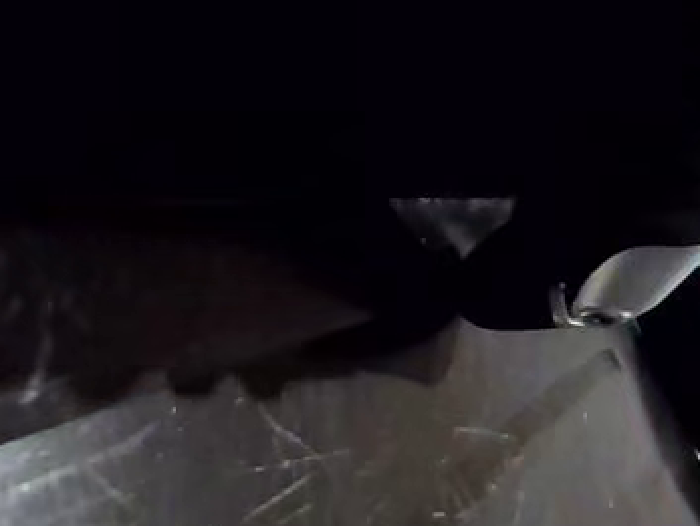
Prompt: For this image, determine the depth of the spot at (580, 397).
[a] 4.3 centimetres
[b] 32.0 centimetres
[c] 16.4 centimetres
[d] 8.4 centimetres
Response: [c] 16.4 centimetres

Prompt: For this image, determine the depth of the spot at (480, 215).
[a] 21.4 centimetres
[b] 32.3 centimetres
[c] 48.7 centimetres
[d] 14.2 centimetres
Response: [d] 14.2 centimetres

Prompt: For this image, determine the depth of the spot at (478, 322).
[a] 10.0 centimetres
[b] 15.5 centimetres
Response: [b] 15.5 centimetres

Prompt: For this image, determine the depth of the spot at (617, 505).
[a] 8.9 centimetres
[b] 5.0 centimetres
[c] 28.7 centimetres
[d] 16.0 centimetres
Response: [d] 16.0 centimetres

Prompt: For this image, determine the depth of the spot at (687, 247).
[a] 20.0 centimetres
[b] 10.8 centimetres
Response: [b] 10.8 centimetres

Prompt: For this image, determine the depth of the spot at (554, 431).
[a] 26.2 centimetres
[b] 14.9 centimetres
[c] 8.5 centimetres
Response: [b] 14.9 centimetres

